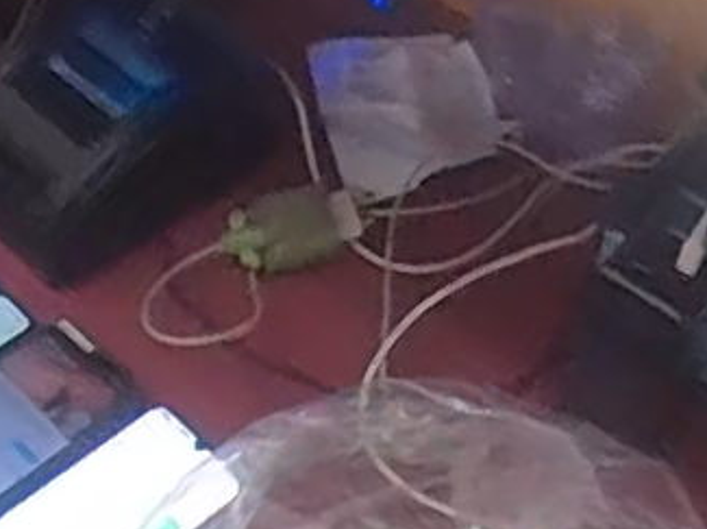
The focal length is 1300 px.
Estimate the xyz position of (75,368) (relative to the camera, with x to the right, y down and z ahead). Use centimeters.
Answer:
(-15.7, 5.9, 74.6)

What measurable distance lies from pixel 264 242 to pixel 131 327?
97mm

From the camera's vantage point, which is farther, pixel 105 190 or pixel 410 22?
pixel 410 22

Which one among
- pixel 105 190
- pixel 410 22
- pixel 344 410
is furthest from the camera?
pixel 410 22

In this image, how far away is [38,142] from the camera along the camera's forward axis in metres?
0.804

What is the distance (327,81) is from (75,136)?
0.182 metres

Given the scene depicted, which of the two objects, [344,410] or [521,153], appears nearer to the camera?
[344,410]

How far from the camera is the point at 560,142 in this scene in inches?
33.09

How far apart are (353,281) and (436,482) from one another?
24.0 centimetres

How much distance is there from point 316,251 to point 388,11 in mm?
195

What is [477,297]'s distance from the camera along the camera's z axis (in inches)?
30.20

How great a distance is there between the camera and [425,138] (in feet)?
2.795

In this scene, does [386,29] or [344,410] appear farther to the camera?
[386,29]

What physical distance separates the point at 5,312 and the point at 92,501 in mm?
130

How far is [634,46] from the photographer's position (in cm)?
82.9

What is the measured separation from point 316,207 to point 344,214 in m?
0.018

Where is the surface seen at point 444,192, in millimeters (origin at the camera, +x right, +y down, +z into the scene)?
(59, -46, 838)

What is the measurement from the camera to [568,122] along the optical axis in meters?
0.840

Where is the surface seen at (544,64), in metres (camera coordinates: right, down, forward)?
(0.127, -0.133, 0.856)

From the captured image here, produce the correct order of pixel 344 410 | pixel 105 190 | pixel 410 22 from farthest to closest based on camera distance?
pixel 410 22
pixel 105 190
pixel 344 410

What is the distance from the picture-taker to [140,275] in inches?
30.54

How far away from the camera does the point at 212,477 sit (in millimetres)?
708

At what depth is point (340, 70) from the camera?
2.920 feet
